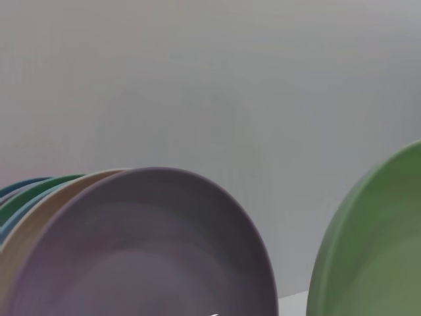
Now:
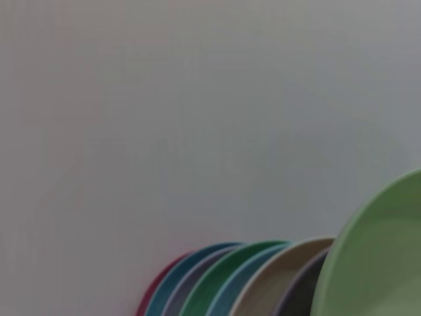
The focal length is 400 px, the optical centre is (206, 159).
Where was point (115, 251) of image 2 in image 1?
out of view
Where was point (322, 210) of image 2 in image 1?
[162, 159]
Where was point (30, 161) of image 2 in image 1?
out of view
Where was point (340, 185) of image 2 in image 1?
[183, 138]
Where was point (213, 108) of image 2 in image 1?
[61, 38]
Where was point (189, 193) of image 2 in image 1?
[23, 125]
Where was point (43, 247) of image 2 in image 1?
out of view
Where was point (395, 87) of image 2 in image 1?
[246, 54]
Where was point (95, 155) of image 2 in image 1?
out of view
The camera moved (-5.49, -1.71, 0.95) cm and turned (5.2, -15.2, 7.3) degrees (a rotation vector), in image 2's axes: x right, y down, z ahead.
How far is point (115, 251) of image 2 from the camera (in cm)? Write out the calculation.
In image 1: out of view, so can't triangulate
Estimated depth ≈ 41.6 cm
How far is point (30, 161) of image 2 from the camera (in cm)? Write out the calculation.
In image 1: out of view, so can't triangulate
Estimated depth ≈ 41.3 cm
